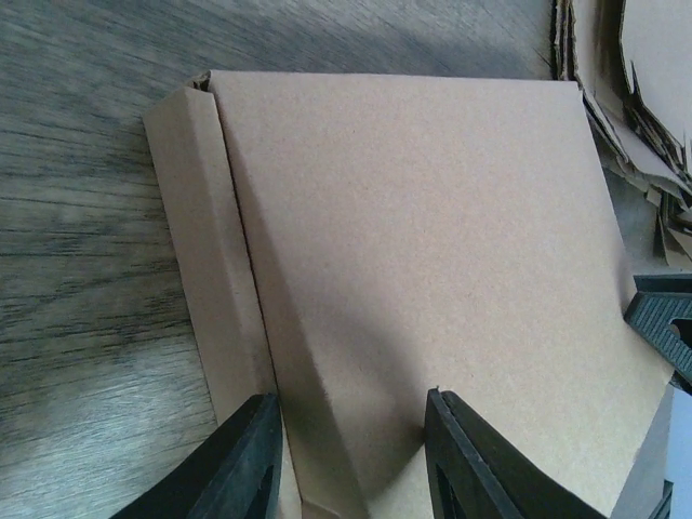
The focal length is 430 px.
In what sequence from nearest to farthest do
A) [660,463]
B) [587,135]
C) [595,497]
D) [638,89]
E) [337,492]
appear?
[337,492] < [595,497] < [587,135] < [638,89] < [660,463]

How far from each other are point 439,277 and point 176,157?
0.071 meters

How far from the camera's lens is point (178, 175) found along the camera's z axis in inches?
3.77

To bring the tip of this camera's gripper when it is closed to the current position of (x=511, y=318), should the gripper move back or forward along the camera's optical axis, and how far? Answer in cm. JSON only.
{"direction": "forward", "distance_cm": 3.7}

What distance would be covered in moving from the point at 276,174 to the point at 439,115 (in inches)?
2.49

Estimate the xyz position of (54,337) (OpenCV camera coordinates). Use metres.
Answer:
(-0.066, 0.017, 0.094)

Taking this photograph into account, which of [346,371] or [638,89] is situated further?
[638,89]

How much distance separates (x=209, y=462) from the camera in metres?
0.062

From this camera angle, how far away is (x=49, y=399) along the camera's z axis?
94mm

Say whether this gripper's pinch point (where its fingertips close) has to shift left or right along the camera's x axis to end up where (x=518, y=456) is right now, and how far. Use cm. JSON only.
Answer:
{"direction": "right", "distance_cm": 2.4}

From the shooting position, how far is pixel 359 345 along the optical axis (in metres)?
0.094

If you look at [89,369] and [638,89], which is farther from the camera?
[638,89]

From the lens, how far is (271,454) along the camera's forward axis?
8.6 centimetres

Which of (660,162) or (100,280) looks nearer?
(100,280)

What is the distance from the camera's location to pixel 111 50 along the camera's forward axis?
0.320 ft

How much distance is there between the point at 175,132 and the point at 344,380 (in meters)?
0.064

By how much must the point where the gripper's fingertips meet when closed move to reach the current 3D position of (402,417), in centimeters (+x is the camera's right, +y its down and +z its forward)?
(1.1, 0.1, 0.1)

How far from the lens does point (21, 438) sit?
9.1cm

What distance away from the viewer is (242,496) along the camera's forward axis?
0.067m

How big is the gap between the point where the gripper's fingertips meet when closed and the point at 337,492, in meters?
0.016

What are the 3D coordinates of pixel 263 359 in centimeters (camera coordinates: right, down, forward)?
(-1.9, 2.1, 9.3)

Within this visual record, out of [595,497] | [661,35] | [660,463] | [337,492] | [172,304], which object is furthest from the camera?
[660,463]

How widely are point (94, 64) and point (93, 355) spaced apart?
0.067 metres

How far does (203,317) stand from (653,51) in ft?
1.188

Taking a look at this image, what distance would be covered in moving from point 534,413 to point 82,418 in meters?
0.125

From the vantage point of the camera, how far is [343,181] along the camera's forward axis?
0.330 ft

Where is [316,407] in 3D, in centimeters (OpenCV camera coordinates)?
(-0.7, 3.0, 8.8)
